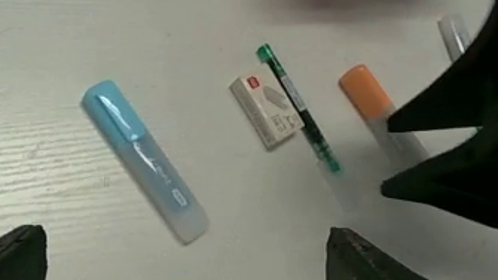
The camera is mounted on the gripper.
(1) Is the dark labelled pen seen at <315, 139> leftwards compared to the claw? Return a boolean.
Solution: false
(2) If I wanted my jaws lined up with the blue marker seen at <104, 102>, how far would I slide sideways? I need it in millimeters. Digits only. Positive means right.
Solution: -60
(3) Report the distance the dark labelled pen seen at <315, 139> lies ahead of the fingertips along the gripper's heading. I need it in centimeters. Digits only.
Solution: 22.2
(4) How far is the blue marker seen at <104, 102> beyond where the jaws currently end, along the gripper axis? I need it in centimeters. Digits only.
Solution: 19.0
